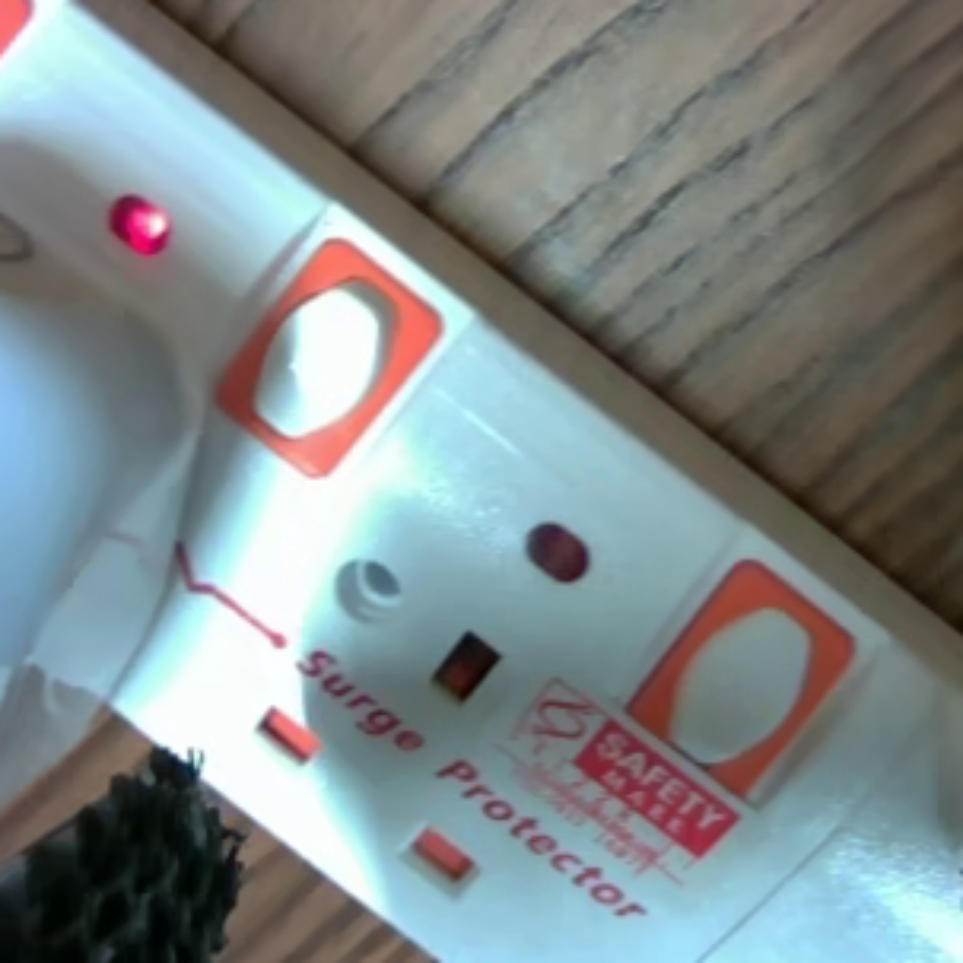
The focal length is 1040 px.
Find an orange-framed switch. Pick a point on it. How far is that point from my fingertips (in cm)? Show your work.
Where the fingertips would meet: at (620, 823), depth: about 9.5 cm
Orange-framed switch: at (348, 335), depth: about 10.7 cm
Ahead = object depth - fingertip depth = 10.7 - 9.5 = 1.2 cm
Right of the fingertips: about -2.8 cm
Down from the fingertips: about -4.6 cm
Distance = sqrt(ahead^2 + right^2 + down^2) = sqrt(1.2^2 + (-2.8)^2 + (-4.6)^2) = 5.5 cm
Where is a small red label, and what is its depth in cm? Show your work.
Position in the image: (621, 764)
Opposite edges: (593, 740), (718, 838)
Span in the image = sqrt((718 - 593)^2 + (838 - 740)^2) = 159 px
Real span: about 1.7 cm
Distance from the camera = focal length * real span / span in the image = 1040 * 1.7 / 159 = 11.1 cm
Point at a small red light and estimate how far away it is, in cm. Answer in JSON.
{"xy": [141, 224], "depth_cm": 10.6}
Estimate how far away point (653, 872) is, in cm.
11.1
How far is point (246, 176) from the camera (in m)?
0.106
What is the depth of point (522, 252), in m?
0.124
